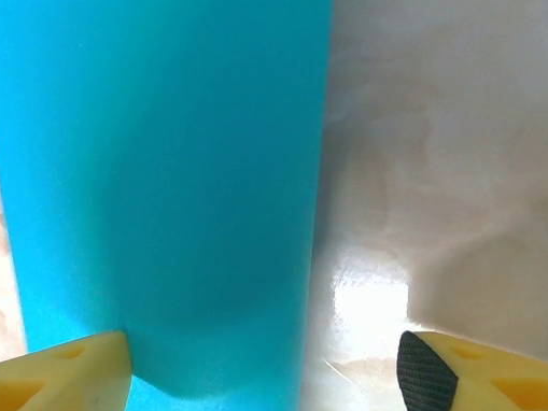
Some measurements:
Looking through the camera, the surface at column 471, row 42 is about 8.0 centimetres away.
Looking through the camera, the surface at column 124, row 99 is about 8.4 centimetres away.
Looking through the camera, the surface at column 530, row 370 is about 7.3 centimetres away.
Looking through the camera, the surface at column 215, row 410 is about 10.5 centimetres away.
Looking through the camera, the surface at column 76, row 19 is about 8.0 centimetres away.
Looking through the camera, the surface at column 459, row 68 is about 8.3 centimetres away.
